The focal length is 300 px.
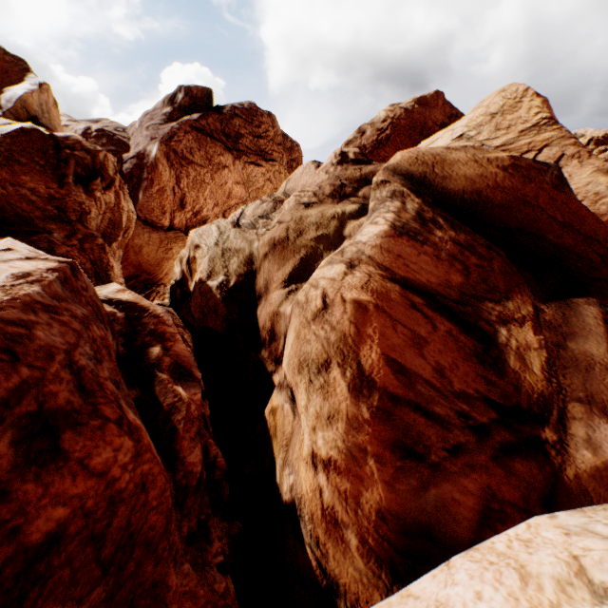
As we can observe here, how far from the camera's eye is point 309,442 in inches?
188

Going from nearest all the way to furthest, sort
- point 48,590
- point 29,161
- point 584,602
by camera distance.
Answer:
point 48,590 → point 584,602 → point 29,161

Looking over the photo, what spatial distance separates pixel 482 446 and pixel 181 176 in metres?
28.2

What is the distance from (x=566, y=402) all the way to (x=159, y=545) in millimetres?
6282

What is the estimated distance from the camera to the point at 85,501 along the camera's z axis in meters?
2.27

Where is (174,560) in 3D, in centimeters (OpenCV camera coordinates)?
(-149, 294, 350)

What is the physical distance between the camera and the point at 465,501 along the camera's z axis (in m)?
4.34

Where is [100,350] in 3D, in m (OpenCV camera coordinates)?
(-2.09, 0.47, 3.12)

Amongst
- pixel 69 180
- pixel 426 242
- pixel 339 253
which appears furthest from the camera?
pixel 69 180

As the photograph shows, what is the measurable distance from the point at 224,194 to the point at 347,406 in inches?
1103

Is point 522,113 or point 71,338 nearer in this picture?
point 71,338

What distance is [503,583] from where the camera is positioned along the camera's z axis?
244 centimetres

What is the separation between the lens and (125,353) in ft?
15.6

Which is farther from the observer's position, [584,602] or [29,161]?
[29,161]

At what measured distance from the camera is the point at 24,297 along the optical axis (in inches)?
94.7

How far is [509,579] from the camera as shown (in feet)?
8.02

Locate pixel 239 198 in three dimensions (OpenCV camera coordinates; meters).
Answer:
(-6.32, -10.44, 29.97)

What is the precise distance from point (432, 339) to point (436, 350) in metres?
0.19

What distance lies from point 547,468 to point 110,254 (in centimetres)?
1195

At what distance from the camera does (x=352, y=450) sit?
4.36 meters

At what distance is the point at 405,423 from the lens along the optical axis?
4543 mm

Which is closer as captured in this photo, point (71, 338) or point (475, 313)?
point (71, 338)

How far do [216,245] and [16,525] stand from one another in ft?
30.3
